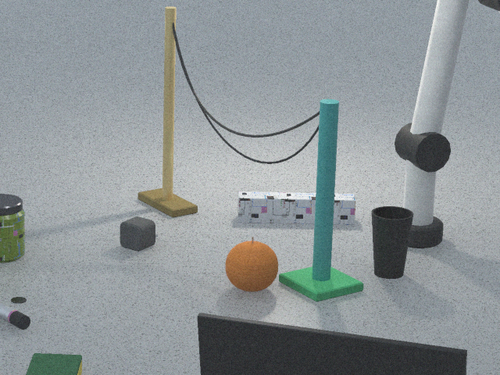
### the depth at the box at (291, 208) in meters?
2.85

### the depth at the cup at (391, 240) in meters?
2.59

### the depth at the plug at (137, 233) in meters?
2.69

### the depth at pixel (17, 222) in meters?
2.62

